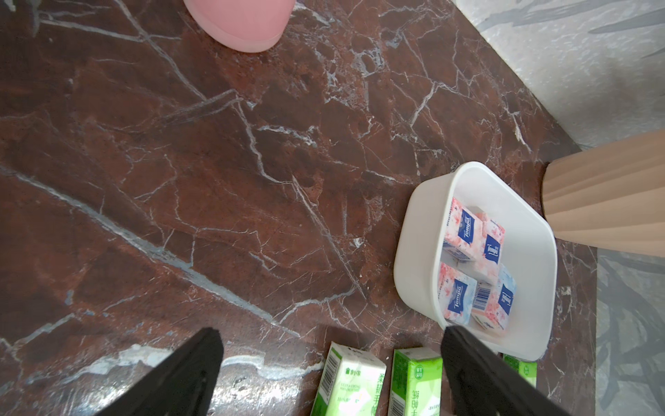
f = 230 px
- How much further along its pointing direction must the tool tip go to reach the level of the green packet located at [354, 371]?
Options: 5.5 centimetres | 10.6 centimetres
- 5.5 centimetres
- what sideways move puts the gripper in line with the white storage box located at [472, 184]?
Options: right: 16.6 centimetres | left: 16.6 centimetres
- right: 16.6 centimetres
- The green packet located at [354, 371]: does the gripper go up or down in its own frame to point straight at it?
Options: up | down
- down
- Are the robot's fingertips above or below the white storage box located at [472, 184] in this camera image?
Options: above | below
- below
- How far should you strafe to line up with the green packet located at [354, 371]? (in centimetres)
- Right: 2.0 centimetres
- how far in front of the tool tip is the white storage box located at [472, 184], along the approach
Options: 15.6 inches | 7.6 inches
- 7.6 inches
